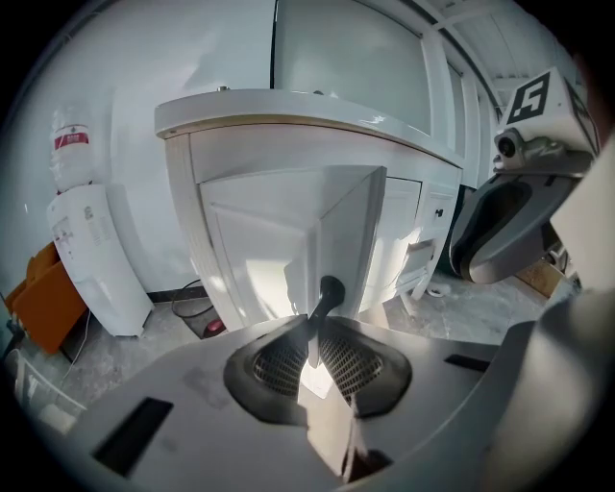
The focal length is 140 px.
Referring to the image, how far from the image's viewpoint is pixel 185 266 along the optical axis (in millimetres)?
694

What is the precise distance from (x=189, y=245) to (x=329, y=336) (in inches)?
11.85

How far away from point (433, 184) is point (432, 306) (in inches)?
30.38

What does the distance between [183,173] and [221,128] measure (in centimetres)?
10.1

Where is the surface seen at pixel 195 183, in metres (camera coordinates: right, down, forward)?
(-0.198, -0.109, 0.204)

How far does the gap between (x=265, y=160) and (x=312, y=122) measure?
0.111 meters

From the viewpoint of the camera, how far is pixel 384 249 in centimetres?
43.0

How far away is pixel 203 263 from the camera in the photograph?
0.267 meters

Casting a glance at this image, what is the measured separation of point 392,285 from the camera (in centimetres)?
55.4

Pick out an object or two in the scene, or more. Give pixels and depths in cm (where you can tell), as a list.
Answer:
- orange box [43,299]
- sink counter [307,110]: 18.9 cm
- water dispenser [91,259]

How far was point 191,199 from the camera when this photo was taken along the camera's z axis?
0.696 ft

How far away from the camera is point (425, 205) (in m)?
0.405

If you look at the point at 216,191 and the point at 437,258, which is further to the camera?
the point at 437,258

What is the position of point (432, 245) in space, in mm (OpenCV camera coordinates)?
(597, 1, 576)

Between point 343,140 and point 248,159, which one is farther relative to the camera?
point 343,140

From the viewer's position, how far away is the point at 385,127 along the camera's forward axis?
9.58 inches

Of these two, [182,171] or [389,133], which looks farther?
[389,133]

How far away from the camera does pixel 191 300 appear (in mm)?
774
